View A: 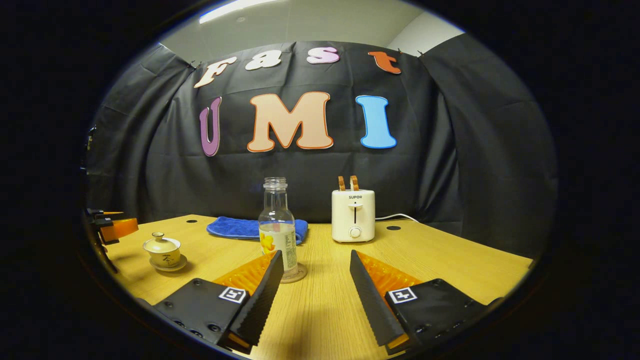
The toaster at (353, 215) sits 40 centimeters from the camera.
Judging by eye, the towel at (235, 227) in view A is 44 centimeters from the camera.
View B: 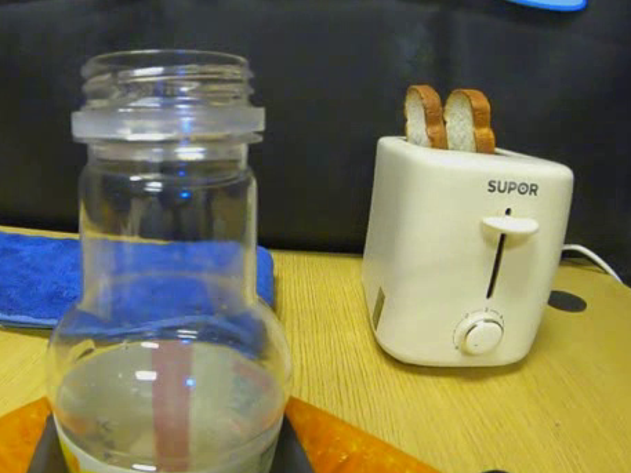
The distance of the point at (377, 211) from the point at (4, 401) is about 33 centimeters.
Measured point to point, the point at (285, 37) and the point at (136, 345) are 41 centimeters apart.
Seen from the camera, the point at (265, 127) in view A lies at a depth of 62 centimeters.
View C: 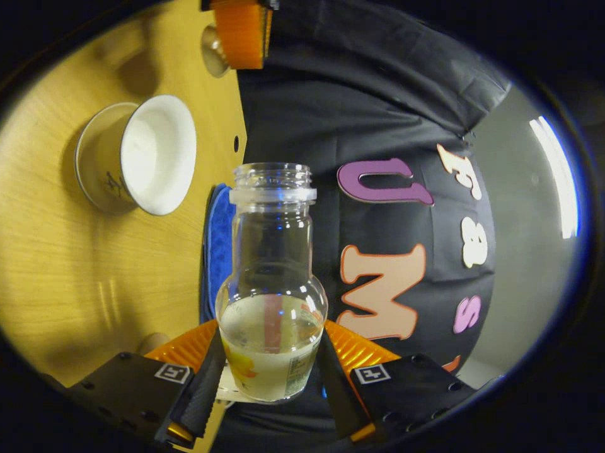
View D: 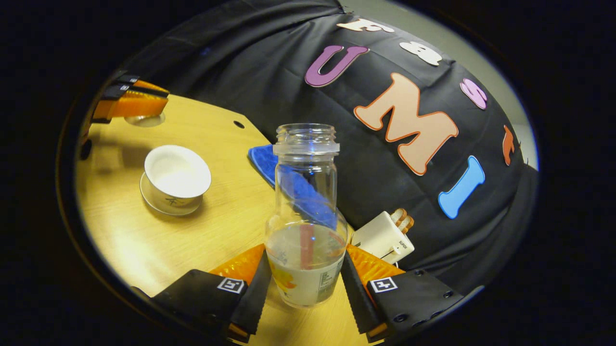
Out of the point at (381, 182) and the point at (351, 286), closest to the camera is the point at (351, 286).
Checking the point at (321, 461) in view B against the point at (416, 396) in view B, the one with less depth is the point at (321, 461) in view B.
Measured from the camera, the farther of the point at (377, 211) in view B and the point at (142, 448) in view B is the point at (377, 211) in view B.
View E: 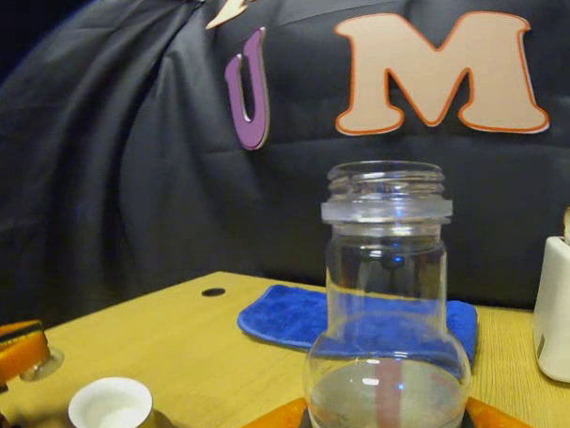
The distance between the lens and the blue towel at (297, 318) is 39 centimeters.
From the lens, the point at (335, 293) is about 9 centimeters away.
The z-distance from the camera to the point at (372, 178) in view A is 61 centimeters.
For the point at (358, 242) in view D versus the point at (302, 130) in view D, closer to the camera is the point at (302, 130) in view D.
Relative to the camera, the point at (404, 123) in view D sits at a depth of 44 centimeters.
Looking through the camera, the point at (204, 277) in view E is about 84 centimeters away.
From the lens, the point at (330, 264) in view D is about 9 centimeters away.
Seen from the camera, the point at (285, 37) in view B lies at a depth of 41 centimeters.
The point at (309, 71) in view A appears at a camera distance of 60 centimeters.
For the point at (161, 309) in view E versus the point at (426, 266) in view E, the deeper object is the point at (161, 309) in view E.
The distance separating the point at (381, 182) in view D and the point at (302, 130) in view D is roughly 48 centimeters.
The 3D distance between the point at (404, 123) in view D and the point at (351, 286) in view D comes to 56 centimeters.
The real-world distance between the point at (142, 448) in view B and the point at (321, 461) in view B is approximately 5 centimeters.
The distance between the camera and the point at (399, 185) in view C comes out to 67 centimeters.
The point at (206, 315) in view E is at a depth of 52 centimeters.
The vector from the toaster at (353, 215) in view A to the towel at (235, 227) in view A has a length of 37 centimeters.
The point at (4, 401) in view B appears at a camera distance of 19 centimeters.
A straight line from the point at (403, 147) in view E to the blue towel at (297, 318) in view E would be 35 centimeters long.
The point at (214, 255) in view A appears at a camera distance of 28 centimeters.
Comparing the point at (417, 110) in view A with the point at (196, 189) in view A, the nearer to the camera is the point at (417, 110) in view A.
